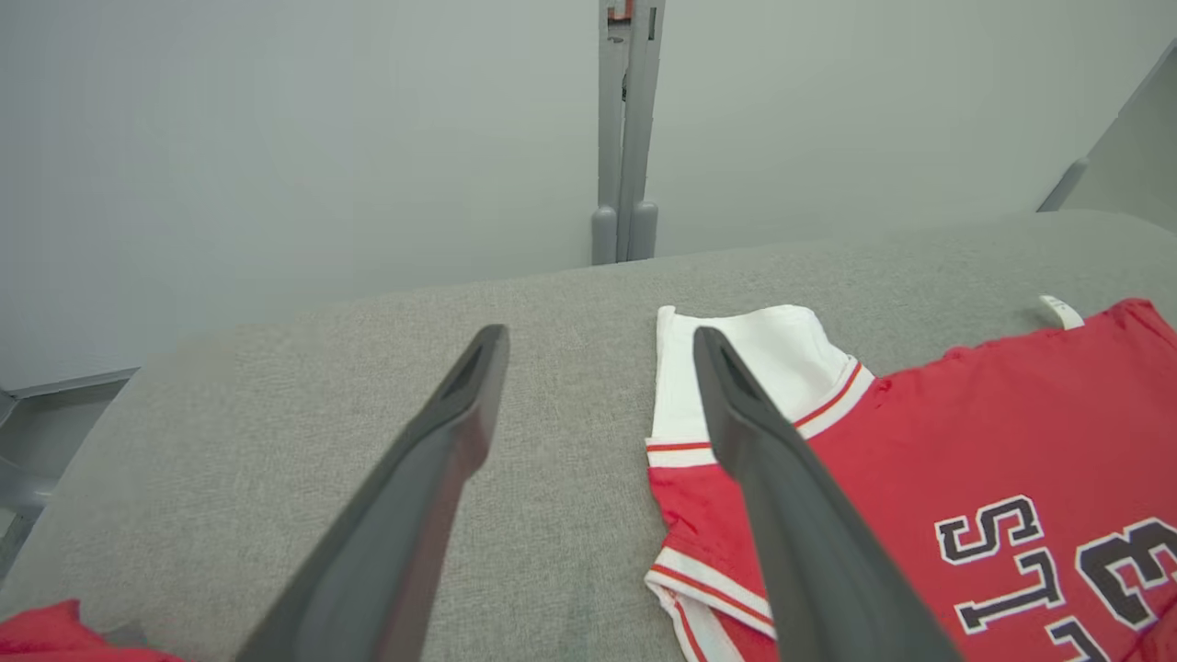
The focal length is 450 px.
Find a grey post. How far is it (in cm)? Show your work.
Pixel: (625, 138)
Endpoints: (599, 131), (651, 133)
Size in the image = √((651 − 599)² + (133 − 131)²) = 52 px
Physical size ≈ 7.4 cm
Distance = focal length × physical size ÷ size in the image = 450 × 7.4 ÷ 52 = 64.0 cm
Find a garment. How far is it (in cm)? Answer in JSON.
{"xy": [965, 441], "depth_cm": 26.6}
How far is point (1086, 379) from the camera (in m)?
0.298
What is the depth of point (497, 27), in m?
0.493
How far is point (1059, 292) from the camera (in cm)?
37.2
